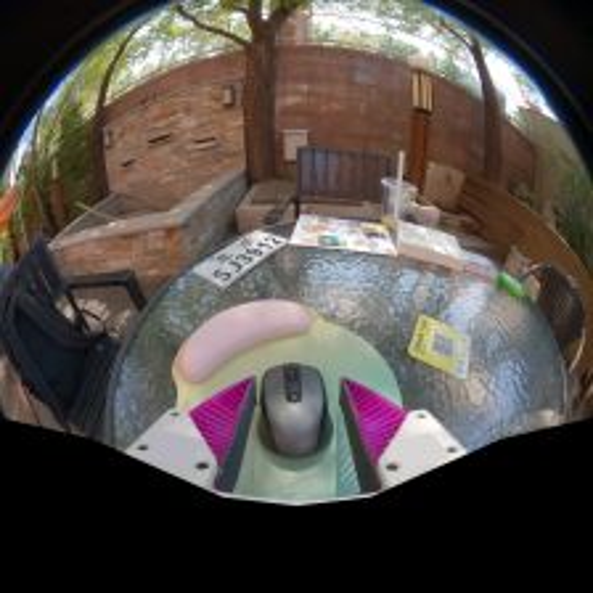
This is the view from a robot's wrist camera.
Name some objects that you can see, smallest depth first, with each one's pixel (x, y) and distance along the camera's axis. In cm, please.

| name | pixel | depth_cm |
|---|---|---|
| gray computer mouse | [292, 398] | 16.8 |
| green mouse pad | [337, 353] | 25.0 |
| yellow QR code card | [432, 342] | 26.1 |
| white license plate | [223, 268] | 37.8 |
| white box | [416, 242] | 41.1 |
| clear plastic cup | [393, 205] | 47.9 |
| sticker sheet | [308, 231] | 48.1 |
| brown wooden bench | [332, 176] | 101.9 |
| white box | [292, 138] | 250.7 |

